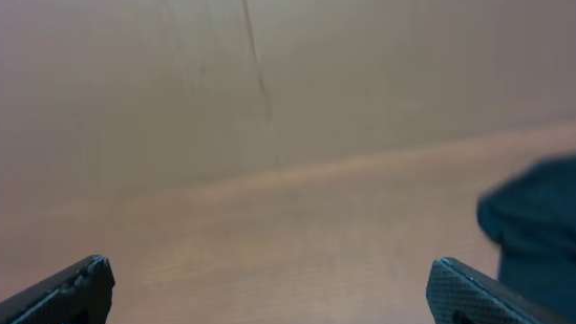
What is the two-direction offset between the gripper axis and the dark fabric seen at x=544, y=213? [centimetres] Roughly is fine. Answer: 30 centimetres right, 15 centimetres down
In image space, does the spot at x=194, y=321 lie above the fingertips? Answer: no
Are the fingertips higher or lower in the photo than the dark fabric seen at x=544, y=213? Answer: lower
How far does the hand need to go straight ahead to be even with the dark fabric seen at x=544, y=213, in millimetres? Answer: about 242 millimetres
